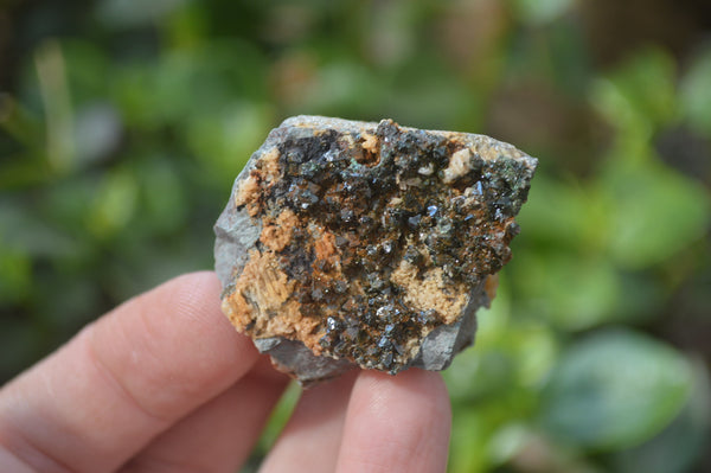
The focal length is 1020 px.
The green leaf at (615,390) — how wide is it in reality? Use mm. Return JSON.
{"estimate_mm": 38}
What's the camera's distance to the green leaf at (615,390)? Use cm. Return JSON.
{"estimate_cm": 33.1}
